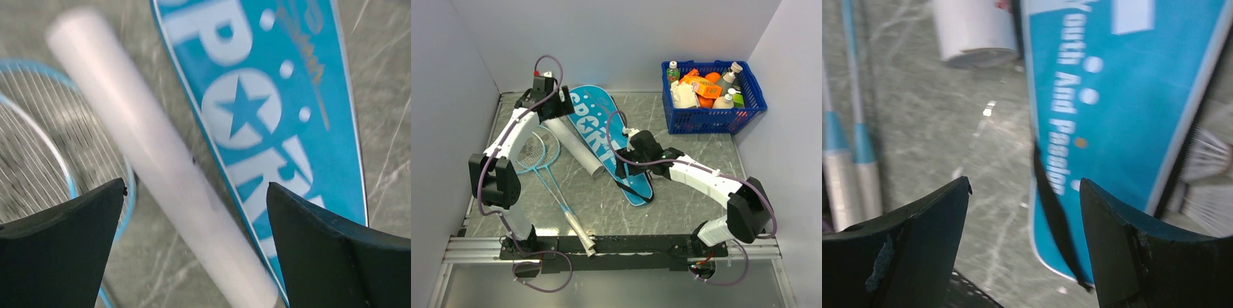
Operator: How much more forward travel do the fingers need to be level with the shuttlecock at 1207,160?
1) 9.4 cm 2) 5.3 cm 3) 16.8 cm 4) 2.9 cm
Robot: 2)
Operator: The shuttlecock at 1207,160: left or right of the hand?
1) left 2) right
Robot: 2)
